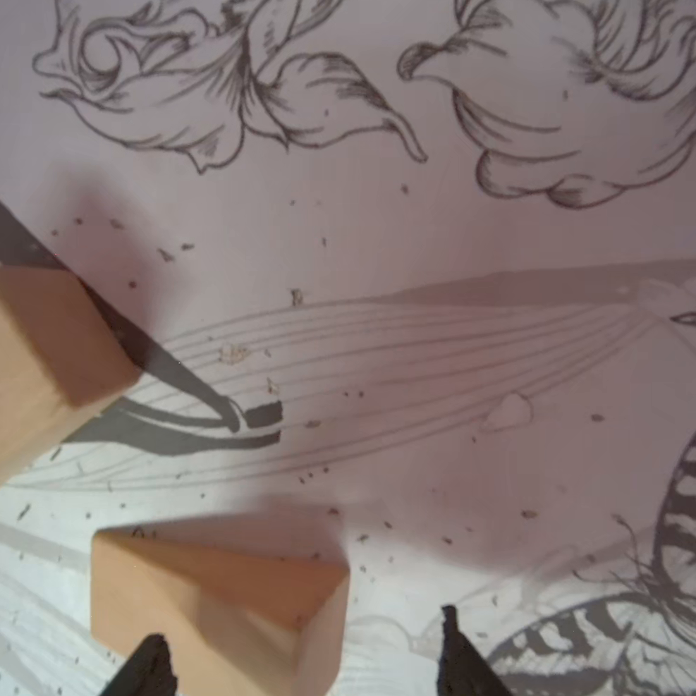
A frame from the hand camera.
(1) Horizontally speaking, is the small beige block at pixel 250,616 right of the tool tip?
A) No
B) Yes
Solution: A
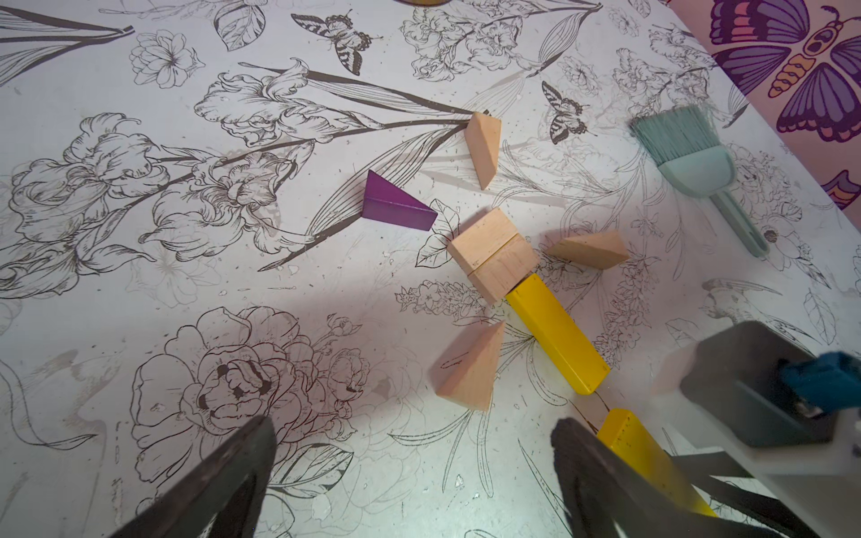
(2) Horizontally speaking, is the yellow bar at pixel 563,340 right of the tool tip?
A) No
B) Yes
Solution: B
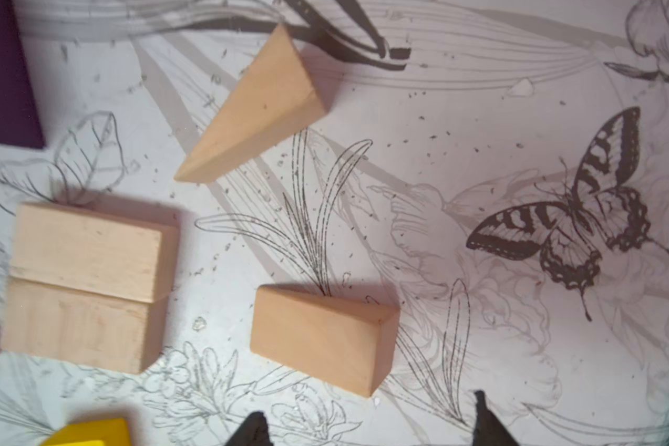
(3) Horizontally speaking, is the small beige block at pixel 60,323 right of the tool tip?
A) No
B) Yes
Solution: A
